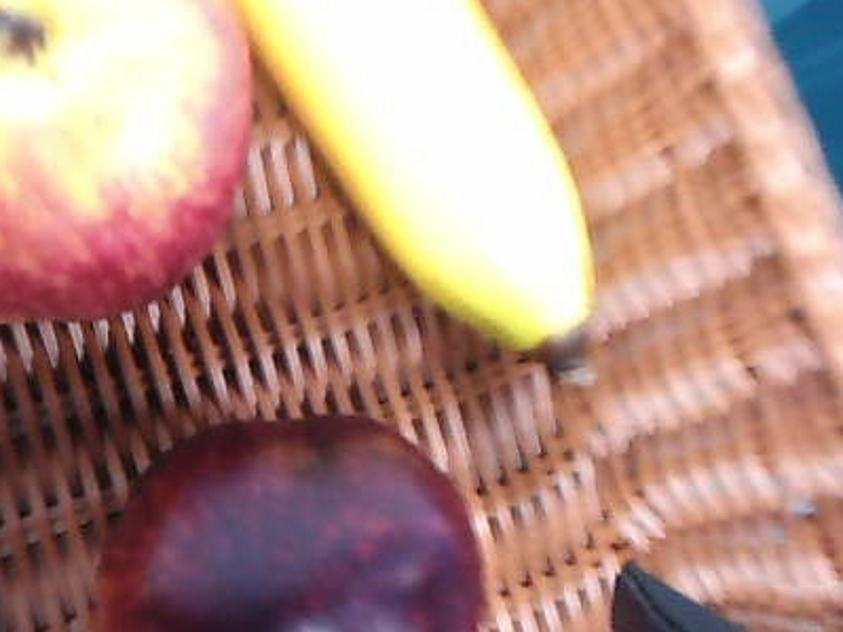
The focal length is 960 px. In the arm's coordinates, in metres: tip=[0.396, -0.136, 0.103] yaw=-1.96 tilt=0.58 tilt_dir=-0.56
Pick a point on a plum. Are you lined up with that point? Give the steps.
Plum: at (294, 601)
Going straight down, the gripper lands at: (310, 598)
Error right in the picture ≈ -0.003 m
Error up in the picture ≈ 0.000 m
Picture right, in the arm's axes = (cos(yaw), sin(yaw)) = (cos(-1.96), sin(-1.96)) = (-0.379, -0.925)
Picture up, in the arm's axes = (-sin(yaw), cos(yaw)) = (0.925, -0.379)
Move = error right × picture right + error up × picture up = -0.003 × (-0.379, -0.925) + 0.000 × (0.925, -0.379) = (0.001, 0.003) m
New position = tip + move = (0.396, -0.136) + (0.001, 0.003) = (0.397, -0.133) m
Length of the move = √(0.001² + 0.003²) = 0.003 m
Lined up (within 0.02 m)? 0.003 < 0.02, so yes
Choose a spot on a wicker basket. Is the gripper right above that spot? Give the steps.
Wicker basket: at (803, 389)
Going straight down, the gripper lands at: (310, 598)
Error right in the picture ≈ 0.085 m
Error up in the picture ≈ 0.034 m
Picture right, in the arm's axes = (cos(yaw), sin(yaw)) = (cos(-1.96), sin(-1.96)) = (-0.379, -0.925)
Picture up, in the arm's axes = (-sin(yaw), cos(yaw)) = (0.925, -0.379)
Move = error right × picture right + error up × picture up = 0.085 × (-0.379, -0.925) + 0.034 × (0.925, -0.379) = (-0.001, -0.092) m
New position = tip + move = (0.396, -0.136) + (-0.001, -0.092) = (0.395, -0.228) m
Length of the move = √((-0.001)² + (-0.092)²) = 0.092 m
Lined up (within 0.02 m)? 0.092 ≥ 0.02, so no
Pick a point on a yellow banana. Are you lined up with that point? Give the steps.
Yellow banana: at (379, 96)
Going straight down, the gripper lands at: (310, 598)
Error right in the picture ≈ 0.014 m
Error up in the picture ≈ 0.086 m
Picture right, in the arm's axes = (cos(yaw), sin(yaw)) = (cos(-1.96), sin(-1.96)) = (-0.379, -0.925)
Picture up, in the arm's axes = (-sin(yaw), cos(yaw)) = (0.925, -0.379)
Move = error right × picture right + error up × picture up = 0.014 × (-0.379, -0.925) + 0.086 × (0.925, -0.379) = (0.074, -0.046) m
New position = tip + move = (0.396, -0.136) + (0.074, -0.046) = (0.470, -0.182) m
Length of the move = √(0.074² + (-0.046)²) = 0.087 m
Lined up (within 0.02 m)? 0.087 ≥ 0.02, so no
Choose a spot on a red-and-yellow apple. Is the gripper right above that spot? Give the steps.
Red-and-yellow apple: at (22, 83)
Going straight down, the gripper lands at: (310, 598)
Error right in the picture ≈ -0.040 m
Error up in the picture ≈ 0.069 m
Picture right, in the arm's axes = (cos(yaw), sin(yaw)) = (cos(-1.96), sin(-1.96)) = (-0.379, -0.925)
Picture up, in the arm's axes = (-sin(yaw), cos(yaw)) = (0.925, -0.379)
Move = error right × picture right + error up × picture up = -0.040 × (-0.379, -0.925) + 0.069 × (0.925, -0.379) = (0.079, 0.011) m
New position = tip + move = (0.396, -0.136) + (0.079, 0.011) = (0.475, -0.125) m
Length of the move = √(0.079² + 0.011²) = 0.080 m
Lined up (within 0.02 m)? 0.080 ≥ 0.02, so no
